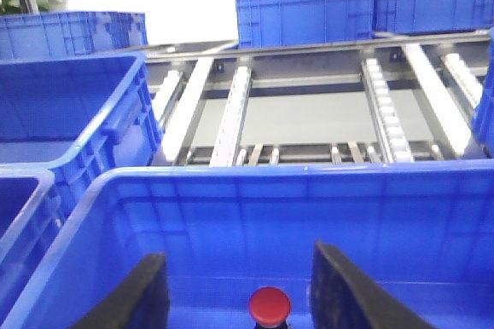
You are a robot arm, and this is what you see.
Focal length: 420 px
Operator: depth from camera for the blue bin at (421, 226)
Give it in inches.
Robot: 16.3
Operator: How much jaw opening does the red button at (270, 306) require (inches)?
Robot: 1.5
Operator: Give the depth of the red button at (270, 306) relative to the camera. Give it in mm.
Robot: 381
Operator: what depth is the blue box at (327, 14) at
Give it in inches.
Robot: 49.6
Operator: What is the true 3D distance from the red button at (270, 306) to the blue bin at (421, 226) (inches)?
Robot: 6.7
